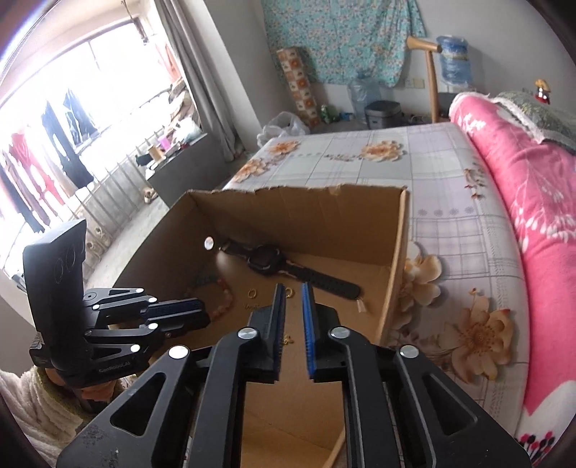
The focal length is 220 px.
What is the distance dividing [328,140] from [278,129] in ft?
3.777

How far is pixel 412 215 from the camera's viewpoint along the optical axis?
10.85 inches

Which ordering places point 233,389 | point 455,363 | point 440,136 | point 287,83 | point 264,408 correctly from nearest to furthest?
point 233,389 < point 455,363 < point 264,408 < point 440,136 < point 287,83

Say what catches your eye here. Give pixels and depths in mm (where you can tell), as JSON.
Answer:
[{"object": "flowered sheet", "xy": [450, 223], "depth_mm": 237}, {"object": "beaded bracelet", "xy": [225, 292]}, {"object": "black watch", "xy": [268, 262], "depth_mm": 282}, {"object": "window railing", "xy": [108, 179]}, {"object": "open cardboard box", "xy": [306, 215], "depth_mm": 234}, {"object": "pink quilt", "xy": [522, 172]}]

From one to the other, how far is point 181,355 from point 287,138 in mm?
647

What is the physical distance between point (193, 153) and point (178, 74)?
1.239 m

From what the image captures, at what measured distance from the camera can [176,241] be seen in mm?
286

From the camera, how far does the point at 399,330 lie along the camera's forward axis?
0.185m

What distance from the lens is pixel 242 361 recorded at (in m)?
0.066

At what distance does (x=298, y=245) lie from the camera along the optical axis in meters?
0.280

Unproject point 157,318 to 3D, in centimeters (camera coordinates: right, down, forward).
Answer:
(-10.8, 6.4, 14.3)

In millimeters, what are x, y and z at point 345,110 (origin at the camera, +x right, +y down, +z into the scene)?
(456, -1121, 1701)

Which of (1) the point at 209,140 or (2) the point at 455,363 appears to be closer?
(2) the point at 455,363

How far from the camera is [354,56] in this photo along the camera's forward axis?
1.281 meters

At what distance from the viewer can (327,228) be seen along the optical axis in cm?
23.5

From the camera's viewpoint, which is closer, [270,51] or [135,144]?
[270,51]

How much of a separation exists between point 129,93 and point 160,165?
4.432 feet

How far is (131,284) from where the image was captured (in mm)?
227
